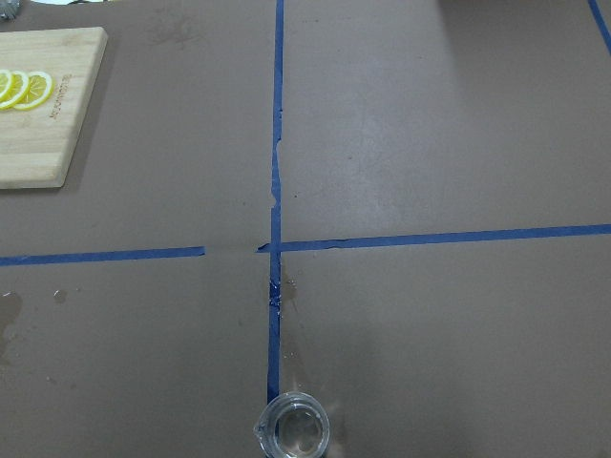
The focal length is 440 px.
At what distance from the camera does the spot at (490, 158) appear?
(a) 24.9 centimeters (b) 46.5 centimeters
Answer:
b
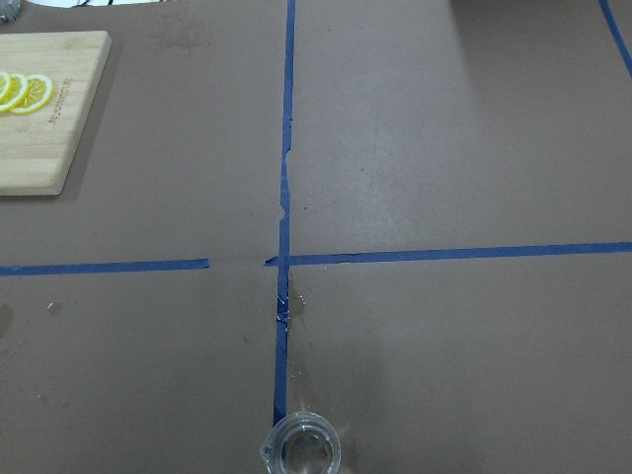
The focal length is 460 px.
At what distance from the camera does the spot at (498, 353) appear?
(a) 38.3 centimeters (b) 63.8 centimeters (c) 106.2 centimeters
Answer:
a
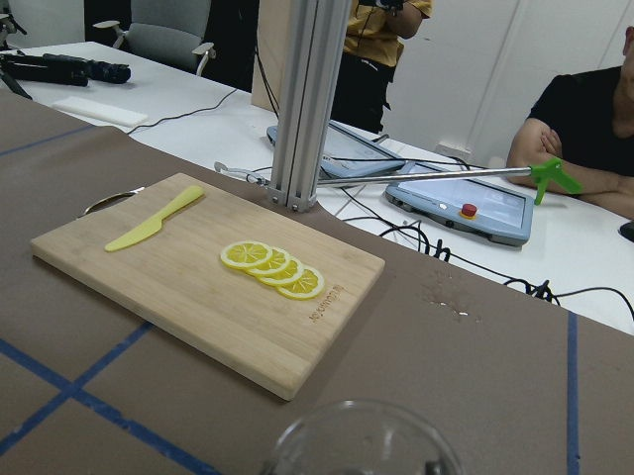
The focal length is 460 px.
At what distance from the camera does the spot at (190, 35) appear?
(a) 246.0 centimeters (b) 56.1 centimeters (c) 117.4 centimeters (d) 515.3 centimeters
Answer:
a
